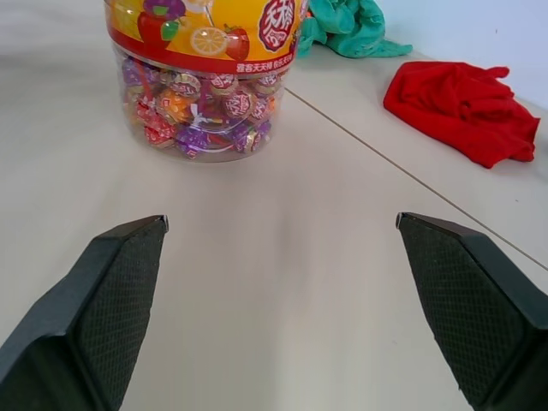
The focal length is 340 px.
How far is pixel (341, 381) from where the picture was taken (centimetres)?
16.1 cm

Which is at less depth: pixel (212, 177) or pixel (476, 98)?
Pixel (212, 177)

Pixel (264, 123) to pixel (413, 233), how far (centimetres)?
18.6 cm

What's the camera's distance to pixel (264, 123) (centimetres)?
26.1 cm

How far off is pixel (341, 381) from pixel (476, 98) (centimetres)?
37.5 cm

Check whether the distance from the camera to pixel (292, 198) exceeds 10 cm. Yes or no?
Yes

Let me know whether pixel (104, 381) is farther from the camera than 4 cm. Yes or no?
Yes

